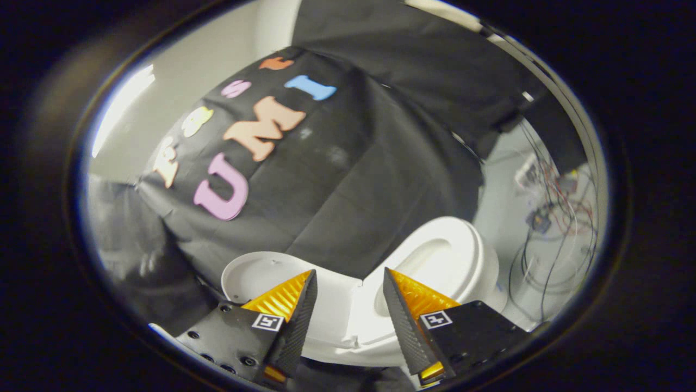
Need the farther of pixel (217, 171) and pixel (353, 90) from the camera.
Pixel (353, 90) is further away.
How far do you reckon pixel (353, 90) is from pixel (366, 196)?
Around 706 mm, point to point.
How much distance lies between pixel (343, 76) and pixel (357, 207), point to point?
The distance is about 910 mm.
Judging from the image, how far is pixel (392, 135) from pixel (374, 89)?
391 mm or so.
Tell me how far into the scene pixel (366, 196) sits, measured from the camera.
774 mm from the camera.
